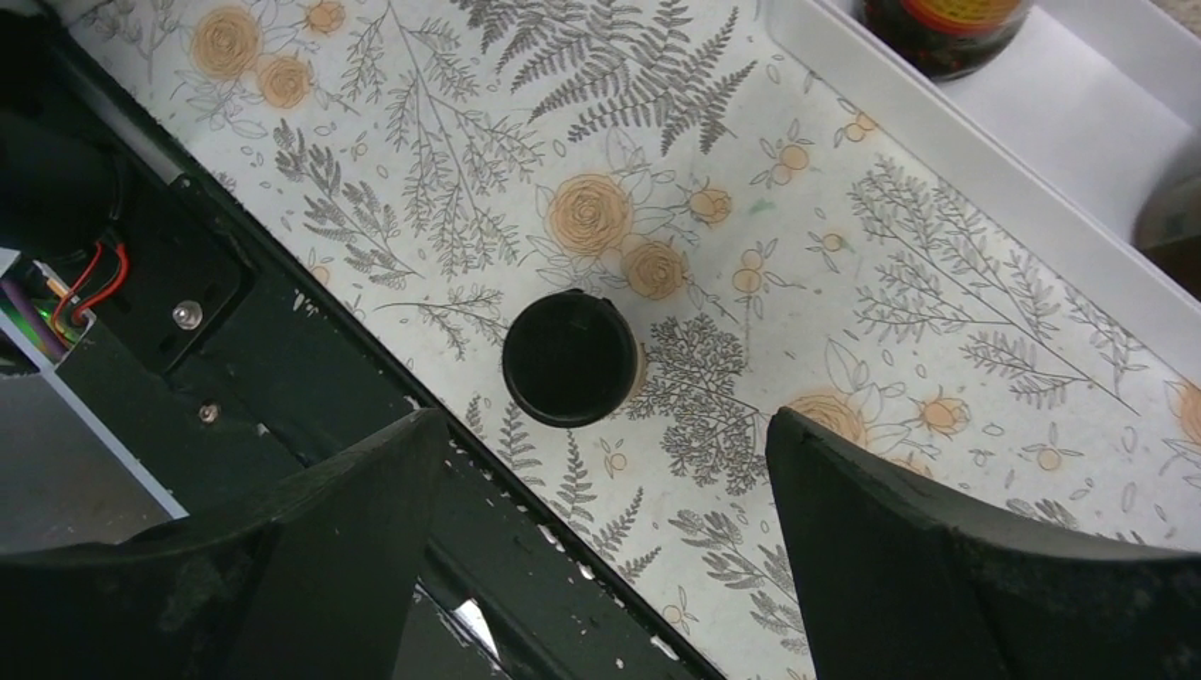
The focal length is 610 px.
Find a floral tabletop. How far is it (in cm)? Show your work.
Pixel: (425, 85)
Edge pixels: (478, 434), (823, 78)
Span in the image = sqrt((823 - 478)^2 + (434 - 78)^2) = 496 px
Physical span ≈ 23.1 cm
Depth = focal length * physical span / span in the image = 610 * 23.1 / 496 = 28.4 cm
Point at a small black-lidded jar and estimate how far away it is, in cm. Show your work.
Pixel: (571, 359)
Edge pixels: (506, 385), (632, 334)
Span in the image = sqrt((632 - 506)^2 + (385 - 334)^2) = 136 px
Physical span ≈ 4.1 cm
Depth = focal length * physical span / span in the image = 610 * 4.1 / 136 = 18.4 cm
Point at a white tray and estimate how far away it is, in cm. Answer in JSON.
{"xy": [977, 142], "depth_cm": 23.7}
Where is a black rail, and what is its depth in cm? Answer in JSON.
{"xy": [312, 369], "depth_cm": 30.0}
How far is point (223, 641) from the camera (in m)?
0.066
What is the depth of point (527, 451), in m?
0.288
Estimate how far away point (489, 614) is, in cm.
28.4
